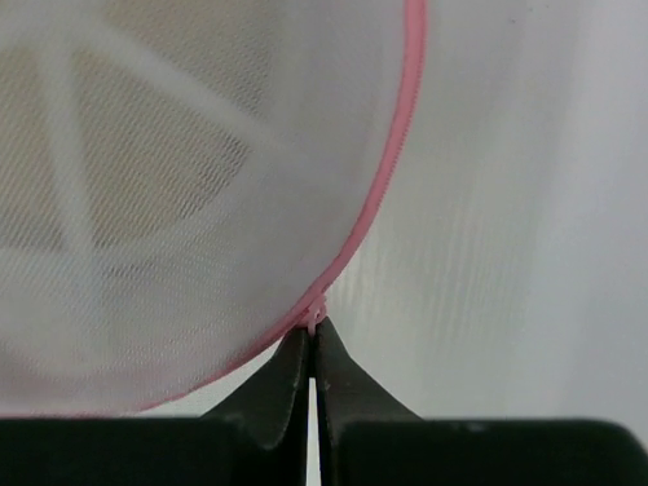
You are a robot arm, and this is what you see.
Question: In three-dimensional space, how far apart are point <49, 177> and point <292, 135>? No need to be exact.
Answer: 91 millimeters

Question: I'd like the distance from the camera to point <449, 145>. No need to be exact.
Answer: 196 millimeters

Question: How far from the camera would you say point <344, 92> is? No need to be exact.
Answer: 195 millimeters

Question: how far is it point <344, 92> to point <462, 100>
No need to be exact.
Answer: 45 millimeters

